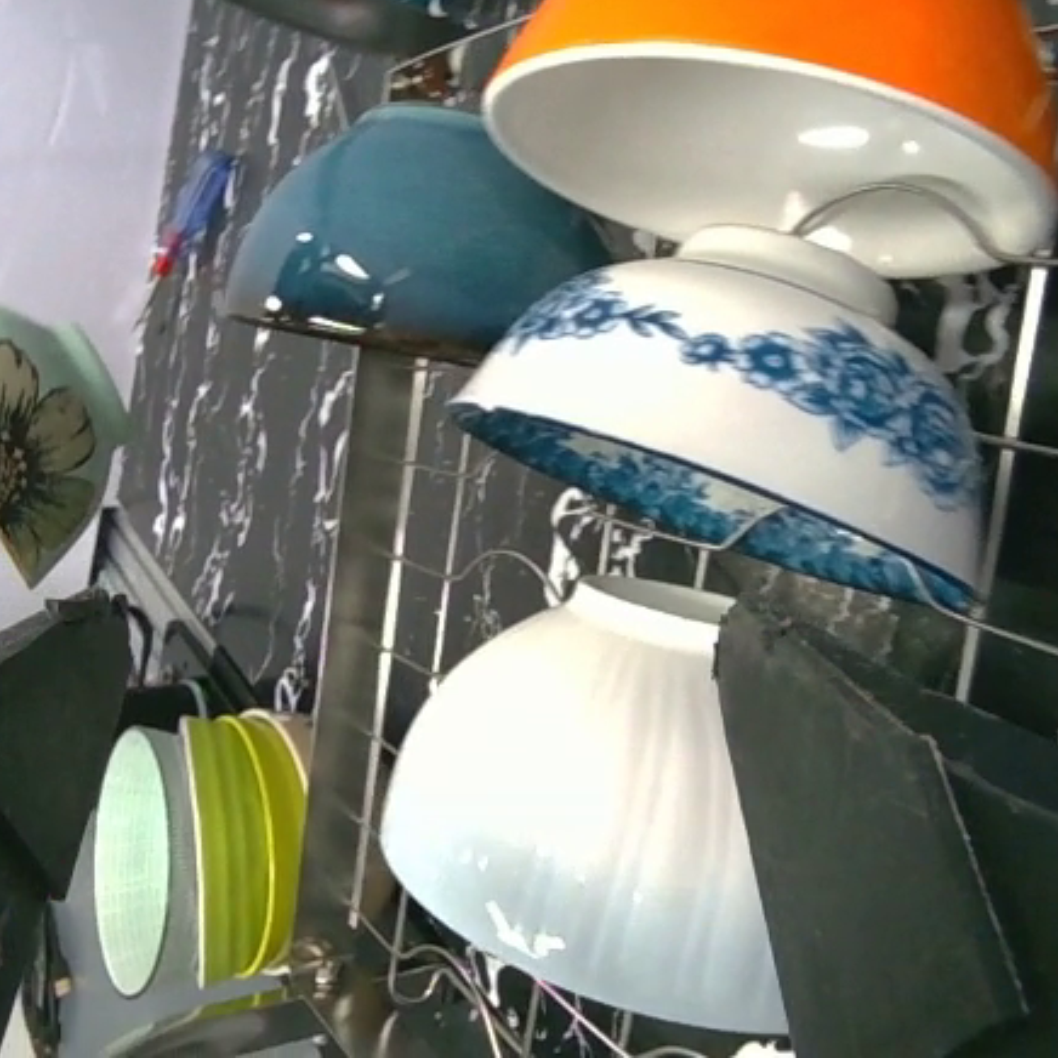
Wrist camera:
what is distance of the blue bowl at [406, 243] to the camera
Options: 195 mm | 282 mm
282 mm
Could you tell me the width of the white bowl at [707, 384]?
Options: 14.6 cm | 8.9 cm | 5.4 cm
8.9 cm
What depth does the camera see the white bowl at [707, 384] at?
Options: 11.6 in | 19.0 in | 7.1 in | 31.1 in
7.1 in
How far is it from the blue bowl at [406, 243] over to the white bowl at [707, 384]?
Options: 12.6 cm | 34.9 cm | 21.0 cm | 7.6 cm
12.6 cm
